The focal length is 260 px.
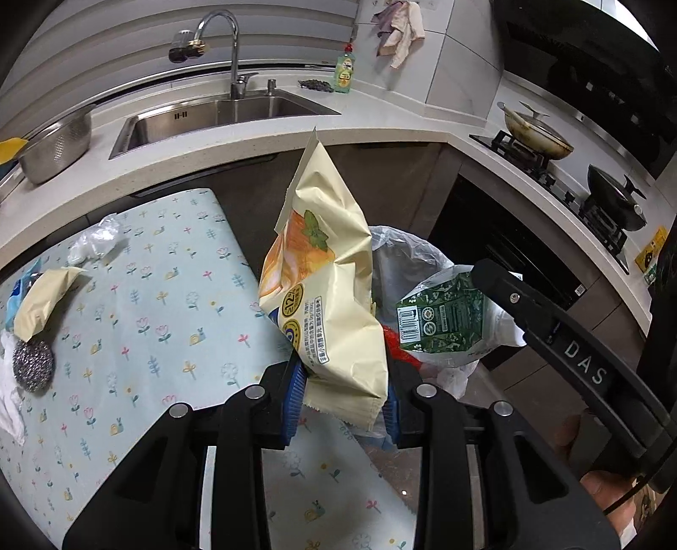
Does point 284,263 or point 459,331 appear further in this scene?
point 459,331

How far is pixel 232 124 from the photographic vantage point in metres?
0.457

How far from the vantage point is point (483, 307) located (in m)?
0.153

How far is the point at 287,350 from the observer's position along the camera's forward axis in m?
0.240

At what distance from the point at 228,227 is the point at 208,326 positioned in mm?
162

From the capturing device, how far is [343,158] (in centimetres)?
59.7

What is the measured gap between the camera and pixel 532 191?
58.1 centimetres

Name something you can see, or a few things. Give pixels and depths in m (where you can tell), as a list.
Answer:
- floral tablecloth (169, 313): 0.238 m
- small cream packet (42, 301)
- steel colander (55, 146)
- sink (220, 114): 0.706 m
- cream snack bag (326, 292): 0.096 m
- plastic bottle (440, 313): 0.185 m

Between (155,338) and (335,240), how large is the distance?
0.757ft

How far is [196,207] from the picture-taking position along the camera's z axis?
36.1 centimetres

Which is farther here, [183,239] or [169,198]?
[169,198]

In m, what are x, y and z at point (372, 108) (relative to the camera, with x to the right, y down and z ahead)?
(0.106, -0.537, 0.717)

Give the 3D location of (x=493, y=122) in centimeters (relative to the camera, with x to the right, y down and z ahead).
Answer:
(81.1, -79.9, 101.6)

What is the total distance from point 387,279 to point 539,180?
28.64 inches

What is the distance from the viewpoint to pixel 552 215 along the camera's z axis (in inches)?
21.68

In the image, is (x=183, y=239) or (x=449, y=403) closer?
(x=449, y=403)

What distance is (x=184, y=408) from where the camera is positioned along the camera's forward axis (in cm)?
6.5

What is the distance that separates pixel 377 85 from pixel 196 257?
1.032 meters
